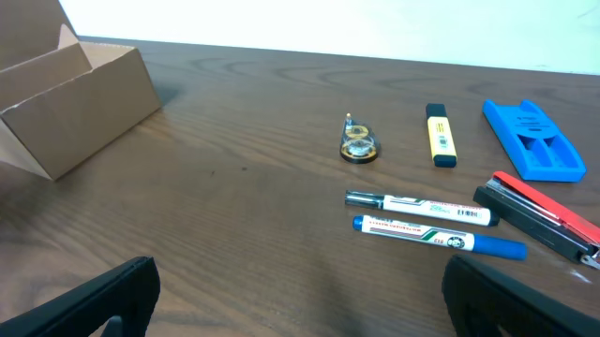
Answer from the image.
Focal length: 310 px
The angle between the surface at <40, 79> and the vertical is 0 deg.
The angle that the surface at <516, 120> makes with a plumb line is 88 deg.
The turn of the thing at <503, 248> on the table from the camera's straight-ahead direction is 71 deg.
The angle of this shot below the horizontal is 41 deg.
